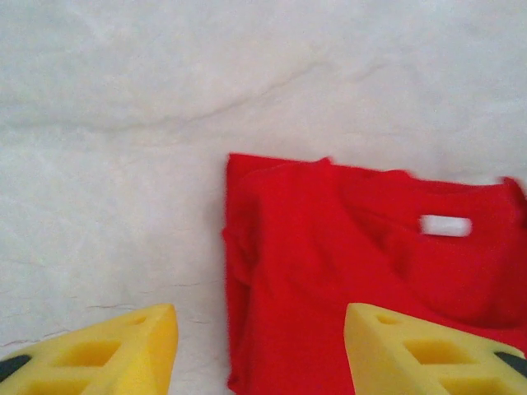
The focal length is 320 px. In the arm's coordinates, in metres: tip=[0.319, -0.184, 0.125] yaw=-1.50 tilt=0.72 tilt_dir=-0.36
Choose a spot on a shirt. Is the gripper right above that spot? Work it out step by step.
Shirt: at (329, 271)
Going straight down, the gripper lands at: (196, 288)
Offset right in the picture ≈ 0.062 m
Offset up in the picture ≈ 0.011 m
Picture right, in the arm's axes = (cos(yaw), sin(yaw)) = (cos(-1.50), sin(-1.50)) = (0.071, -0.997)
Picture up, in the arm's axes = (-sin(yaw), cos(yaw)) = (0.997, 0.071)
Move = offset right × picture right + offset up × picture up = 0.062 × (0.071, -0.997) + 0.011 × (0.997, 0.071) = (0.015, -0.061) m
Target = tip + move = (0.319, -0.184) + (0.015, -0.061) = (0.334, -0.245) m
Length of the move = √(0.015² + (-0.061)²) = 0.063 m
Lined up (within 0.02 m)? 0.063 ≥ 0.02, so no
